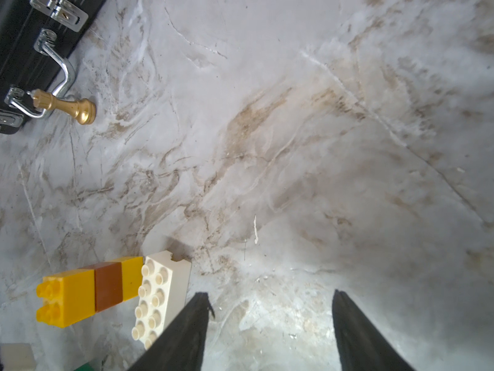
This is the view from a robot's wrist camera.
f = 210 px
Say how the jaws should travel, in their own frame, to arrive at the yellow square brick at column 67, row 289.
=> left by 148 mm, down by 42 mm, forward by 38 mm
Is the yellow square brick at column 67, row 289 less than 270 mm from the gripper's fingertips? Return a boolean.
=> true
